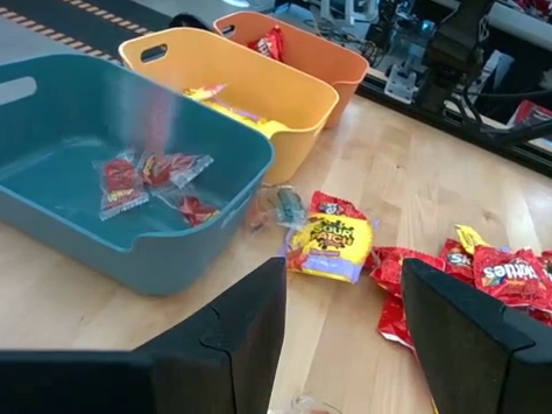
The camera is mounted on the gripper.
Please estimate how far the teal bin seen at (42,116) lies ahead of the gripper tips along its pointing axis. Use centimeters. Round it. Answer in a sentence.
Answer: Counting only the direction the gripper points, the teal bin seen at (42,116) is ahead of the jaw tips by 22 centimeters.
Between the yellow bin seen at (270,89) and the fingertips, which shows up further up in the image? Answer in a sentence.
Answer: The yellow bin seen at (270,89) is further up in the image.
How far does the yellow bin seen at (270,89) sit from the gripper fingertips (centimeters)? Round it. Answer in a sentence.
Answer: The yellow bin seen at (270,89) sits 39 centimeters from the gripper's fingertips.
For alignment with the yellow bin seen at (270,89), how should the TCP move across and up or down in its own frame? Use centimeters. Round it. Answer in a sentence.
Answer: The in-plane displacement from the gripper axis to the yellow bin seen at (270,89) amounts to 7 centimeters left and 3 centimeters up.
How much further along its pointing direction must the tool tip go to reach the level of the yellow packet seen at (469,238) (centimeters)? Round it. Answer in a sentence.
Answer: The approach-axis offset between the TCP and the yellow packet seen at (469,238) is 26 centimeters.
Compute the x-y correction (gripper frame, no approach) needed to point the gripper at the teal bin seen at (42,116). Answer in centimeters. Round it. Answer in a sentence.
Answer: The alignment correction needed for the teal bin seen at (42,116) in the gripper's frame is 24 centimeters left and 2 centimeters up.
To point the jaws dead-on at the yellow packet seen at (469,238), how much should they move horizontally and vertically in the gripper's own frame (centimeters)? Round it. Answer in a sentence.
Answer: To center the yellow packet seen at (469,238) on the tool axis, the gripper moves 15 centimeters right and 11 centimeters down.
